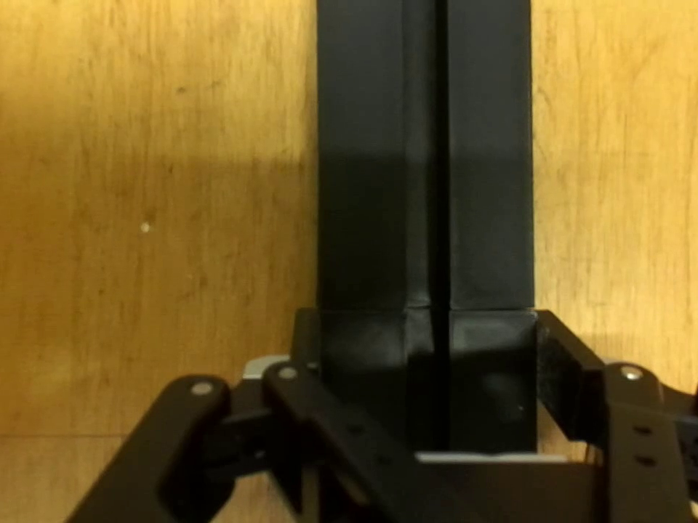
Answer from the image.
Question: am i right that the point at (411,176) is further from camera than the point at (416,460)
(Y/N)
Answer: Y.

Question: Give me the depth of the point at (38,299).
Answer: 161 millimeters.

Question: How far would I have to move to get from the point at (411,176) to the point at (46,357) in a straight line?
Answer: 124 millimeters.

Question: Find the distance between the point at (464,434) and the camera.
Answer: 149 millimeters.

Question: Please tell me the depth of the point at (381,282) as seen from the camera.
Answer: 150 millimeters.

